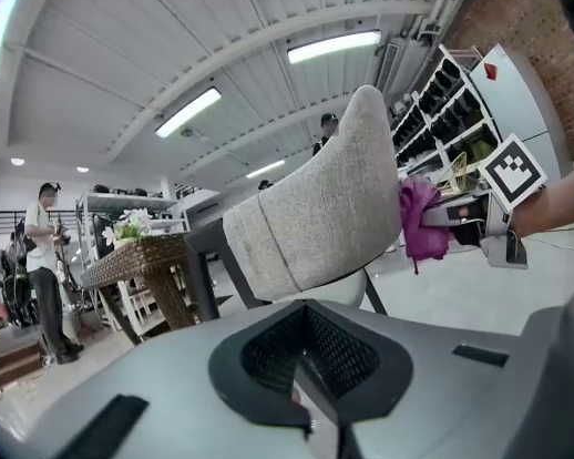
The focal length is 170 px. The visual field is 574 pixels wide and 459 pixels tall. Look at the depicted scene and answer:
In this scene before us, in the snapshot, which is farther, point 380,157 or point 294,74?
point 294,74

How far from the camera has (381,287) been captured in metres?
1.069

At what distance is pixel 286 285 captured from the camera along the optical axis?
0.574 ft

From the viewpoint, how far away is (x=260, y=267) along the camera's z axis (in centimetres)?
18.1

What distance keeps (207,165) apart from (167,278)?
15.108ft

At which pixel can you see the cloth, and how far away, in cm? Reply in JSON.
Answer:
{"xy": [416, 221], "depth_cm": 20.5}

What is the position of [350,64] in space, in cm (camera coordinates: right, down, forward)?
(102.9, -276.7, 192.6)

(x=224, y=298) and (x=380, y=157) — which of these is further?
(x=224, y=298)

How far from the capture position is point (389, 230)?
0.197 metres

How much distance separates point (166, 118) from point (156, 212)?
2.082 metres

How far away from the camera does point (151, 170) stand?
3.269m

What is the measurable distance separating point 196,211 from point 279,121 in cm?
408.2

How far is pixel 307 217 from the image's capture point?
17.0 cm

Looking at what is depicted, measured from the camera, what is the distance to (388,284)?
3.493 ft

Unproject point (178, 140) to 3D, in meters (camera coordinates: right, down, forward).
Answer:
(-2.214, -1.749, 2.806)

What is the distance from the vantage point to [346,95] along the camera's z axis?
273.6 centimetres

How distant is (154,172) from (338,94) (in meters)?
4.529

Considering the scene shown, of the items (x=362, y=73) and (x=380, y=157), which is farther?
(x=362, y=73)
